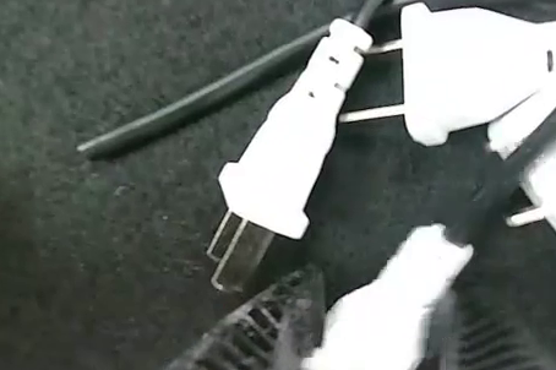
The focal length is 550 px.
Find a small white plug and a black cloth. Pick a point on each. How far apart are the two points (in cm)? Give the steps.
Small white plug: pixel (374, 344), depth ≈ 10.7 cm
Black cloth: pixel (99, 26), depth ≈ 10.6 cm
Gap in the image plane ≈ 8.0 cm
Depth gap = 10.7 − 10.6 = 0.1 cm
Total distance = √(gap in the image plane² + depth gap²) = √(8.0² + 0.1²) = 8.0 cm
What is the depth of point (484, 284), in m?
0.12
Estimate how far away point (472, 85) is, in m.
0.09
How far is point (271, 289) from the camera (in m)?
0.11
